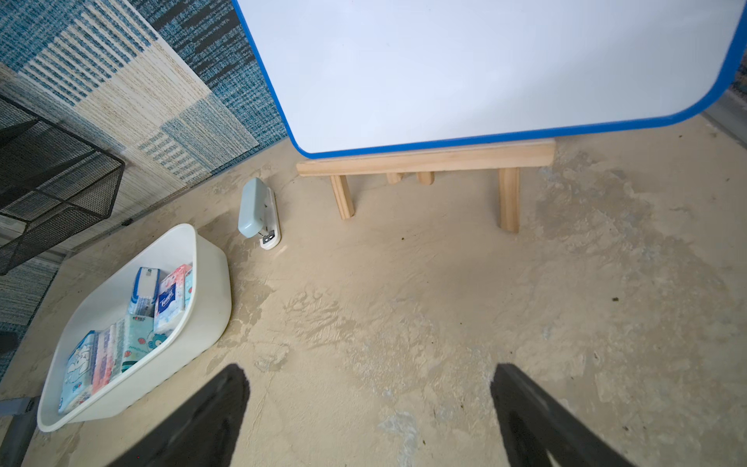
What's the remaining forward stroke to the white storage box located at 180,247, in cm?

26.3cm

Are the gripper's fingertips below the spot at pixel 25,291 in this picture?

Yes

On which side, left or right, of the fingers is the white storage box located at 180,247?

Left

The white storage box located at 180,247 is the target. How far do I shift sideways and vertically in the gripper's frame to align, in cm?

27.5cm left and 10.1cm down

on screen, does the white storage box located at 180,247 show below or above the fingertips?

Above

